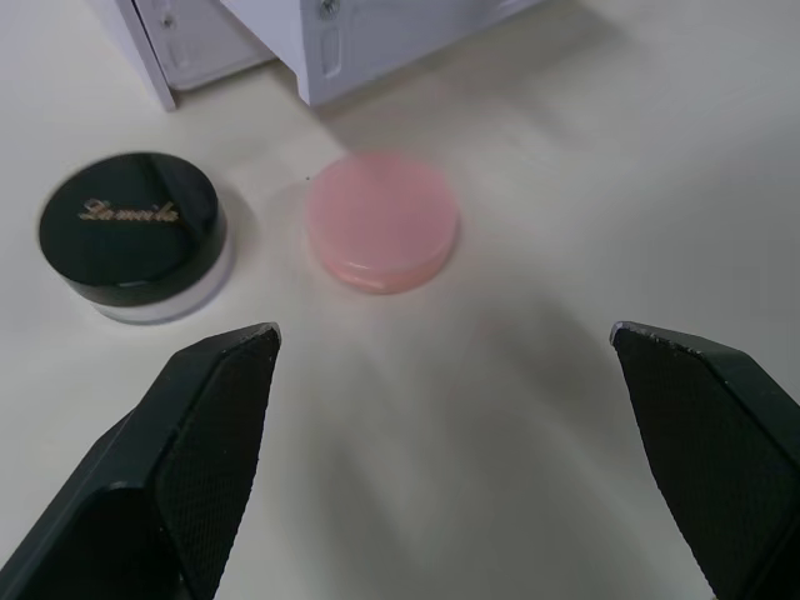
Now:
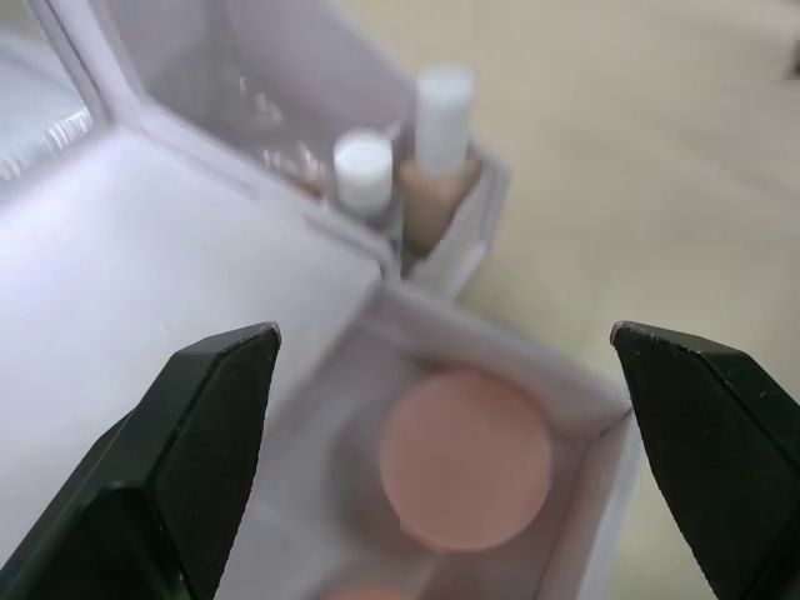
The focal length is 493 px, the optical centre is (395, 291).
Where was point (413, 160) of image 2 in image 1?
out of view
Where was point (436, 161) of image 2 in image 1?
out of view
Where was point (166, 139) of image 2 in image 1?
out of view
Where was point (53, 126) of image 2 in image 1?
out of view
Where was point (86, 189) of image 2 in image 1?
out of view
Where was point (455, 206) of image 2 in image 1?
out of view
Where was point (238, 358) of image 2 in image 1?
on the gripper
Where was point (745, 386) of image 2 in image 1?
on the gripper
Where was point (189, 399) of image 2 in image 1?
on the gripper
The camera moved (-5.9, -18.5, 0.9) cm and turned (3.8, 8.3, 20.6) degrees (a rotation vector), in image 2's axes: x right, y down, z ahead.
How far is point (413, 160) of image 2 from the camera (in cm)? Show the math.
Same point in image 1: out of view, so can't triangulate
Depth ≈ 23.4 cm
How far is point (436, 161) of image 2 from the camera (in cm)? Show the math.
Same point in image 1: out of view, so can't triangulate
Depth ≈ 23.0 cm
